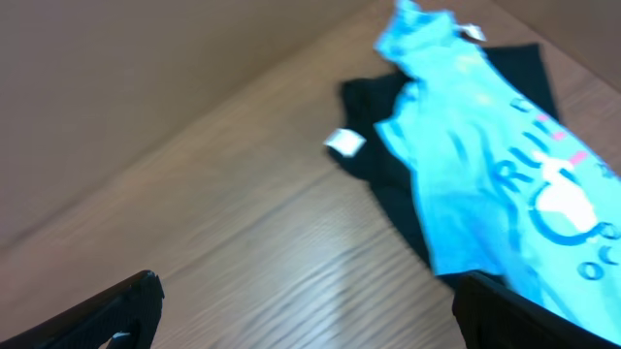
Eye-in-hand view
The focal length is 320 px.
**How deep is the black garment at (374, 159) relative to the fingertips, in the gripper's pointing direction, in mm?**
244

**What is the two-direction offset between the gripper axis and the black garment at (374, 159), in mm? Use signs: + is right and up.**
70, -56

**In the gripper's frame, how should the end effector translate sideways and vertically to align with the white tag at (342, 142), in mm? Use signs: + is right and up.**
36, -43

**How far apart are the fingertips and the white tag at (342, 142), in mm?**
266

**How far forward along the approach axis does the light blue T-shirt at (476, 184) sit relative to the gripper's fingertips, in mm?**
201

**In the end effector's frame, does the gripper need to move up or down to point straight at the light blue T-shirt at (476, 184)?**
down

